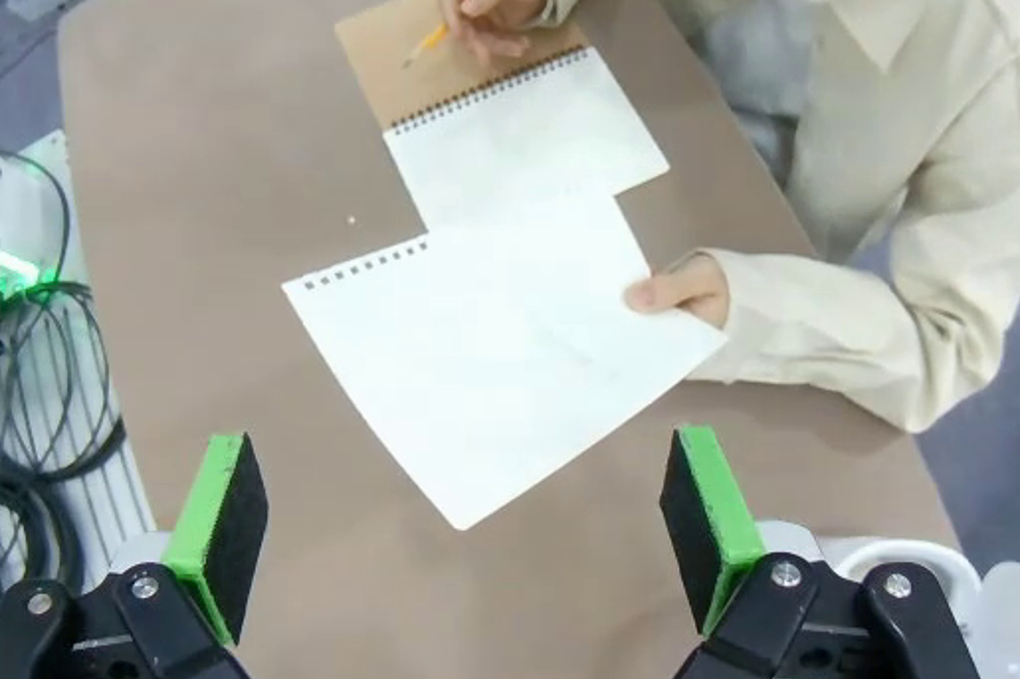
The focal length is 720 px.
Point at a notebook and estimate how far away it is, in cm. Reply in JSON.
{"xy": [482, 345], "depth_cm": 55.6}
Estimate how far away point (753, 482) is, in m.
0.52
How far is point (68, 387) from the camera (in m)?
0.68
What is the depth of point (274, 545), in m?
0.51
